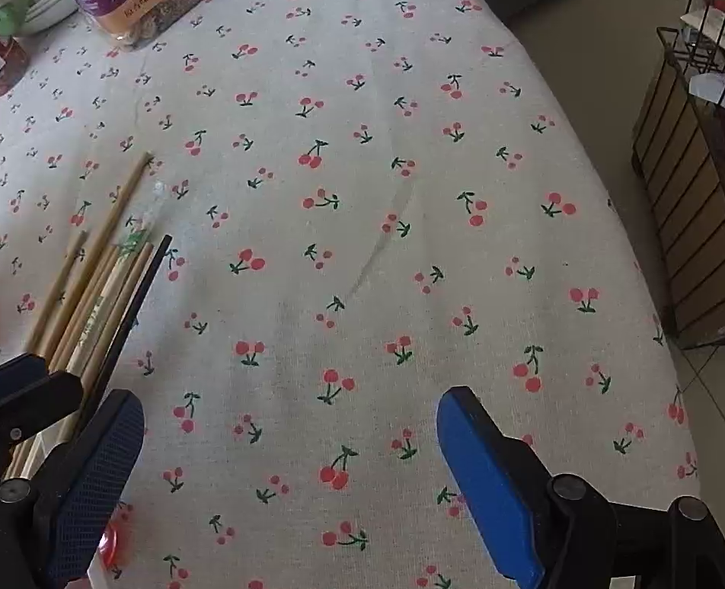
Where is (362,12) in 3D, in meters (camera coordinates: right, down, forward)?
(0.006, -0.183, 0.268)

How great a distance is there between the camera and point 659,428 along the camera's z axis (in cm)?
16.5

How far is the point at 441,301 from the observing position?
0.200 m

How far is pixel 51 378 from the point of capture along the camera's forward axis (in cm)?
15.1

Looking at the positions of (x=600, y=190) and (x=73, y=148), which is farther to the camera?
(x=73, y=148)

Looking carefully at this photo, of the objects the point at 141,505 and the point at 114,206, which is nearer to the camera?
the point at 141,505

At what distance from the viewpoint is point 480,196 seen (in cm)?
21.3

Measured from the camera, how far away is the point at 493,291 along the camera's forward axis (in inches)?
7.77

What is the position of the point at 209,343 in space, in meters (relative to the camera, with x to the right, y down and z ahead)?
(-0.071, 0.023, 0.210)

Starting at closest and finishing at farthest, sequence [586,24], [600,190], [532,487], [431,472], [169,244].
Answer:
[532,487]
[431,472]
[600,190]
[169,244]
[586,24]

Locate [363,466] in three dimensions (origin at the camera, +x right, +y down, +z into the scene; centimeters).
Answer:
(0.2, 7.0, 18.1)

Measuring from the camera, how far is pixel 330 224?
0.221 m

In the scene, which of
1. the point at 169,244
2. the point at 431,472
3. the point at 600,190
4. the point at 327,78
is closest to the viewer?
the point at 431,472

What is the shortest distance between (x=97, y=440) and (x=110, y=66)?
0.323 m

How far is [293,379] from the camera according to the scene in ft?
0.653

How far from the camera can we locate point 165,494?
188 mm

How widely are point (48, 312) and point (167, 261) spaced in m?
0.084

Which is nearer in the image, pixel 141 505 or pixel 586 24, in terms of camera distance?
pixel 141 505

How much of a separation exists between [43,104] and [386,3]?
280 mm

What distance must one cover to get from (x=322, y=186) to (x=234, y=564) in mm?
183

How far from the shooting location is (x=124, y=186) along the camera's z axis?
0.804 feet

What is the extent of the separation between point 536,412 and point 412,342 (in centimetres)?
6.0

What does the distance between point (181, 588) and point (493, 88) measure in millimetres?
294
